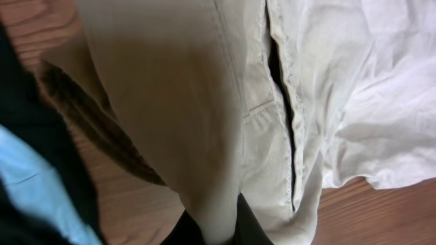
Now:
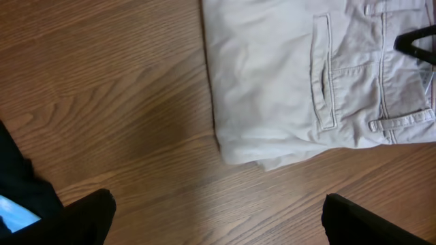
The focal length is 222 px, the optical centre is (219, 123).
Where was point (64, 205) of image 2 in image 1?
[78, 147]
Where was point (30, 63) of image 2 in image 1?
out of view
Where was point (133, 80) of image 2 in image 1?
out of view
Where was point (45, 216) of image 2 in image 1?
[52, 157]
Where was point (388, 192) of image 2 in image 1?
out of view
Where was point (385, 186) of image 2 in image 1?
out of view
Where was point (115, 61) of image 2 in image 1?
out of view
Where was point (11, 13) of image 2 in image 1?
out of view
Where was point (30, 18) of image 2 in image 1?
out of view
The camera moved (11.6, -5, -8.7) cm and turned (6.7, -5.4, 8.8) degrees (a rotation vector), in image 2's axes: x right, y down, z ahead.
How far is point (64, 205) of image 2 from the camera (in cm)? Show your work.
Match in image 1: (78, 147)
Lens distortion: small
Corrected for the turn = (78, 147) rotated by (-6.7, 5.4, -8.8) degrees = (110, 191)
Parallax in x = 110 − 64 = 46 px
Pixels from centre = 110 − 219 = -109 px
Depth = (focal length × move right − pixels from centre × move ahead) / parallax = (222 × 11.6 − (-109) × (-8.7)) / 46 = (2575.2 − 948.3) / 46 = 1626.9 / 46 = 35.4 cm
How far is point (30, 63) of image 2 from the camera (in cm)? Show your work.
Match in image 1: out of view, so can't triangulate
Depth by eye ≈ 30.9 cm
